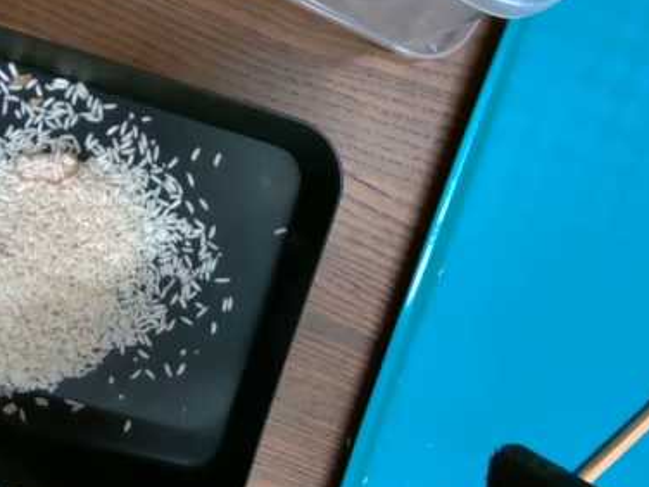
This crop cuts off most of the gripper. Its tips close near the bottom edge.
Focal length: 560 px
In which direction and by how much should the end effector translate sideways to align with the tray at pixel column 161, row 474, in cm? left by 4.2
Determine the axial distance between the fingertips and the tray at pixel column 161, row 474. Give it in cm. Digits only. 13.5
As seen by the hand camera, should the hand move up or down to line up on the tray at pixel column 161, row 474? down
